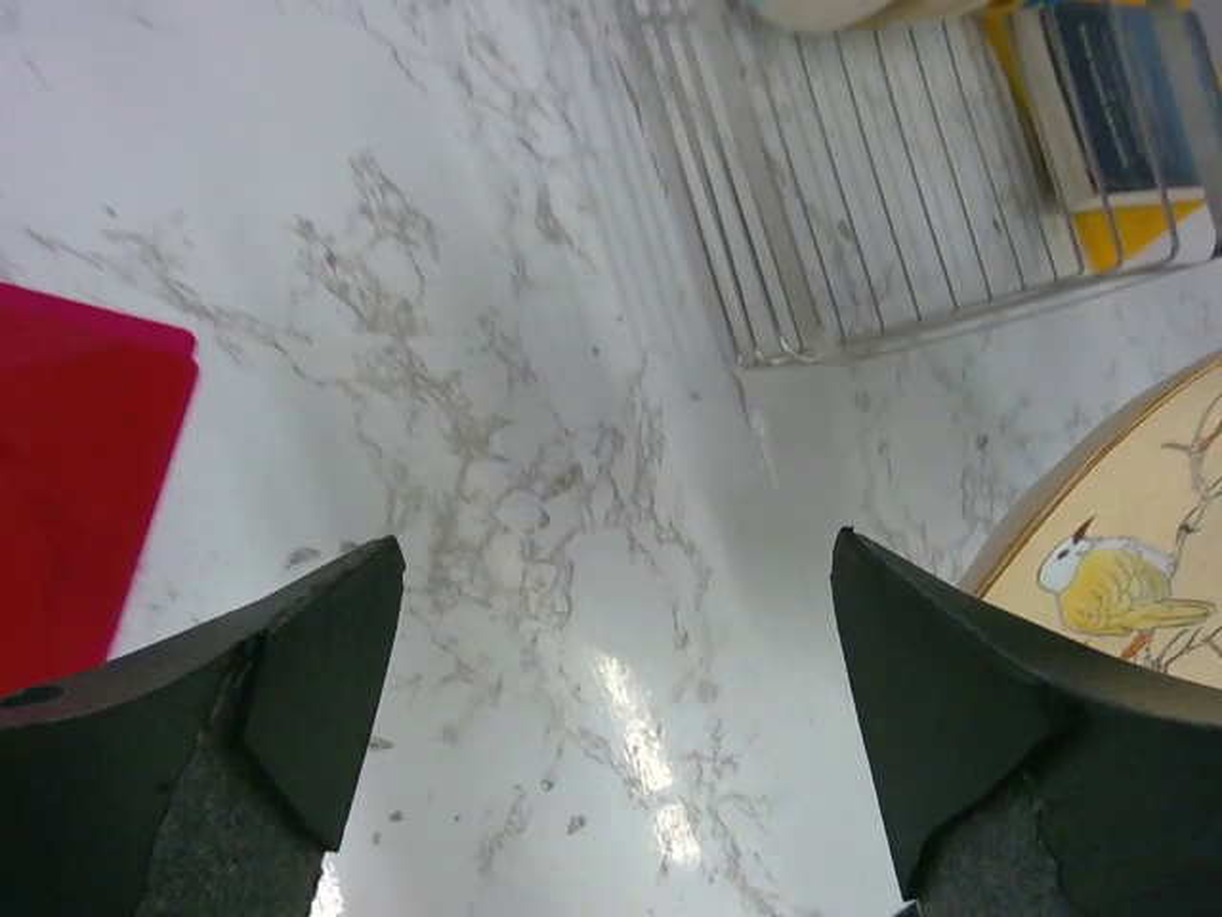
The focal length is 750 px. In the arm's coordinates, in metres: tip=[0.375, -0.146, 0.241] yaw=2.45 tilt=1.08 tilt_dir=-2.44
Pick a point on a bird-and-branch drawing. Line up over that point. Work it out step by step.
Bird-and-branch drawing: at (1114, 583)
Going straight down, the gripper lands at: (469, 577)
Offset right in the image ≈ 0.180 m
Offset up in the image ≈ -0.006 m
Image right, in the arm's axes = (cos(yaw), sin(yaw)) = (cos(2.45), sin(2.45)) = (-0.770, 0.638)
Image up, in the arm's axes = (-sin(yaw), cos(yaw)) = (-0.638, -0.770)
Move = offset right × image right + offset up × image up = 0.180 × (-0.770, 0.638) + (-0.006) × (-0.638, -0.770) = (-0.135, 0.119) m
New position = tip + move = (0.375, -0.146) + (-0.135, 0.119) = (0.240, -0.027) m
Distance to move = √((-0.135)² + 0.119²) = 0.180 m
Lined up before moving (within 0.02 m)? 0.180 ≥ 0.02, so no
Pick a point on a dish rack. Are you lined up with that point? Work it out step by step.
Dish rack: at (867, 205)
Going straight down, the gripper lands at: (469, 577)
Offset right in the image ≈ 0.240 m
Offset up in the image ≈ 0.232 m
Image right, in the arm's axes = (cos(yaw), sin(yaw)) = (cos(2.45), sin(2.45)) = (-0.770, 0.638)
Image up, in the arm's axes = (-sin(yaw), cos(yaw)) = (-0.638, -0.770)
Move = offset right × image right + offset up × image up = 0.240 × (-0.770, 0.638) + 0.232 × (-0.638, -0.770) = (-0.333, -0.026) m
New position = tip + move = (0.375, -0.146) + (-0.333, -0.026) = (0.042, -0.172) m
Distance to move = √((-0.333)² + (-0.026)²) = 0.334 m
Lined up (within 0.02 m)? 0.334 ≥ 0.02, so no
